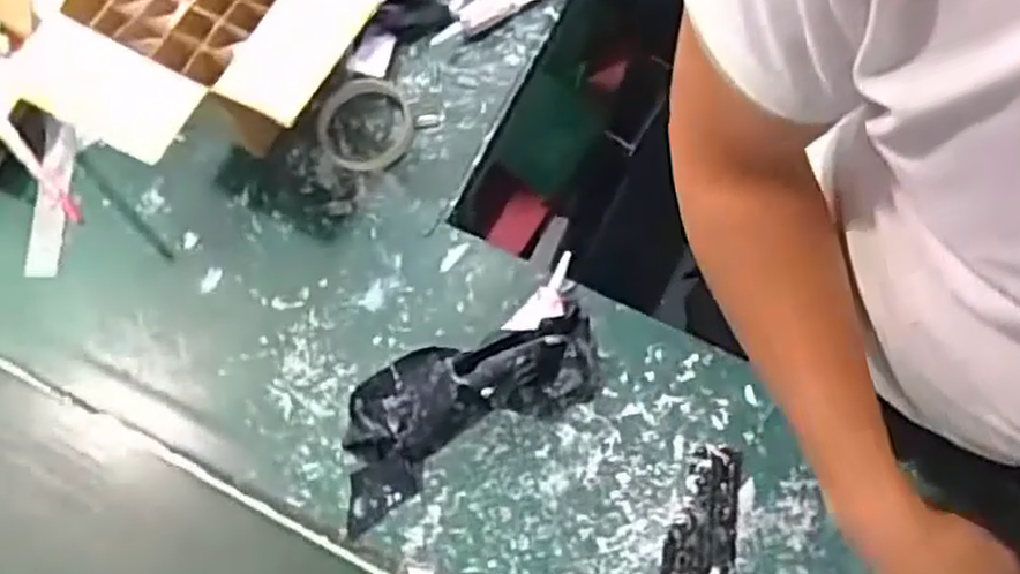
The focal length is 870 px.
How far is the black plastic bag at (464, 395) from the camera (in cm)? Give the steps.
Opposite edges: (350, 477), (591, 334)
Actual span ~ 22.7 cm
Apparent span = sqrt((591 - 350)**2 + (477 - 334)**2) = 280 px
Depth = focal length * actual span / apparent span = 870 * 22.7 / 280 = 70.5 cm
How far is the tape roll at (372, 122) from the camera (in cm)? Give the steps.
Opposite edges: (315, 126), (414, 126)
Actual span ~ 9.2 cm
Apparent span = 414 - 315 = 99 px
Depth = focal length * actual span / apparent span = 870 * 9.2 / 99 = 80.8 cm
